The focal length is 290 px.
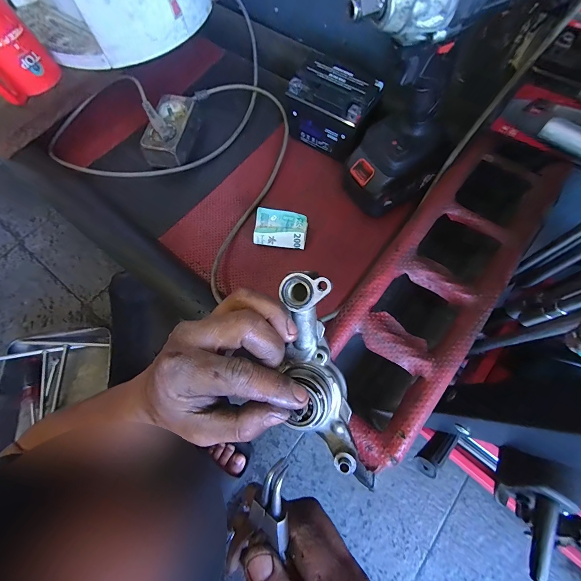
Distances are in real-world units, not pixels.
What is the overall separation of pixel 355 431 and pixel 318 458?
43.2 centimetres

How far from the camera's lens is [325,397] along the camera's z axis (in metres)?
0.192

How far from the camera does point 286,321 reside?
0.633 feet

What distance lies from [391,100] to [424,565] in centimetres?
76.6

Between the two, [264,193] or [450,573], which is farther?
[450,573]

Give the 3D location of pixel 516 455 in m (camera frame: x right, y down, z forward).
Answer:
(0.204, 0.149, 0.259)

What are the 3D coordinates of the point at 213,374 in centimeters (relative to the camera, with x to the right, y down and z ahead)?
(-4.5, 4.9, 16.7)

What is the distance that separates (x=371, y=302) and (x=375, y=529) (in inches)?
20.82

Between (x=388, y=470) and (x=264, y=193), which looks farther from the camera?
(x=388, y=470)

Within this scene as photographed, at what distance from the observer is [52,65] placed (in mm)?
391

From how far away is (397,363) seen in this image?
241 mm

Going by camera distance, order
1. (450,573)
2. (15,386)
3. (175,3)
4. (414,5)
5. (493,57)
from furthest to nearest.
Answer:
1. (15,386)
2. (450,573)
3. (175,3)
4. (493,57)
5. (414,5)

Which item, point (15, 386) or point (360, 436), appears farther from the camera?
point (15, 386)

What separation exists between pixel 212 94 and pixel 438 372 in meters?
0.511

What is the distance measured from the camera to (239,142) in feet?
1.461

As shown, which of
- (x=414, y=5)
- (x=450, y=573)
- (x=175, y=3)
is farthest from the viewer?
(x=450, y=573)

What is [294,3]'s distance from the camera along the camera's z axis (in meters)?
0.436

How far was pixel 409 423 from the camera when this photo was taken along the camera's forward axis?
0.221m

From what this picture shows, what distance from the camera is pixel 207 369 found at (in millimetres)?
168

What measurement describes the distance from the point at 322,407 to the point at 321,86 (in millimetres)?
378

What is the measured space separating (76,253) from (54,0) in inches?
20.41

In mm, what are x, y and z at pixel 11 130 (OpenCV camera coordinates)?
(-373, -214, 384)

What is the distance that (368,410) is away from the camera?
0.279 metres
